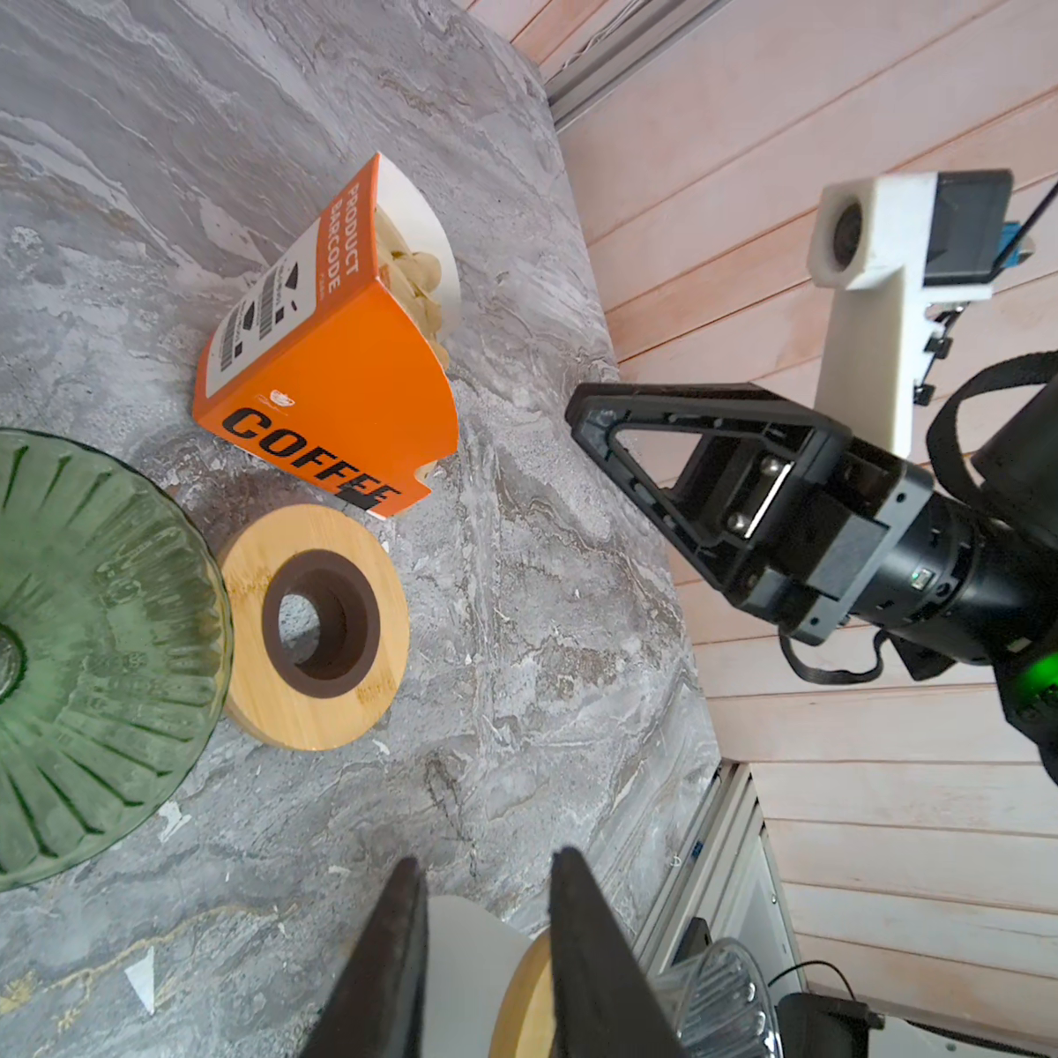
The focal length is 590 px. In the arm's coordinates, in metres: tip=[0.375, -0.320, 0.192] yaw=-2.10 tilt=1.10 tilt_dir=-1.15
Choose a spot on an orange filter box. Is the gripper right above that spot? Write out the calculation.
Orange filter box: at (320, 383)
Going straight down, the gripper lands at: (91, 831)
Offset right in the picture ≈ 0.027 m
Offset up in the picture ≈ 0.149 m
Picture right, in the arm's axes = (cos(yaw), sin(yaw)) = (cos(-2.10), sin(-2.10)) = (-0.505, -0.863)
Picture up, in the arm's axes = (-sin(yaw), cos(yaw)) = (0.863, -0.505)
Move = offset right * picture right + offset up * picture up = 0.027 * (-0.505, -0.863) + 0.149 * (0.863, -0.505) = (0.115, -0.099) m
New position = tip + move = (0.375, -0.320) + (0.115, -0.099) = (0.490, -0.419) m
Distance to move = sqrt(0.115^2 + (-0.099)^2) = 0.152 m
Lined up (within 0.02 m)? 0.152 >= 0.02, so no
